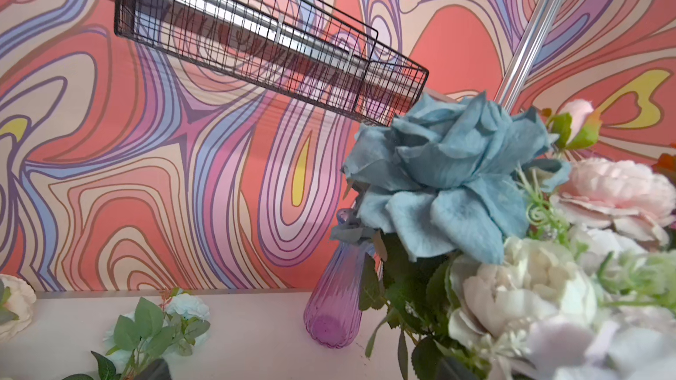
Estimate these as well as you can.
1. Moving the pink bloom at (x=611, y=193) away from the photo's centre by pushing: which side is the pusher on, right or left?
left
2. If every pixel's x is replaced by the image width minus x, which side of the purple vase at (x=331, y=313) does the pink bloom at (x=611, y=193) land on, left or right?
left
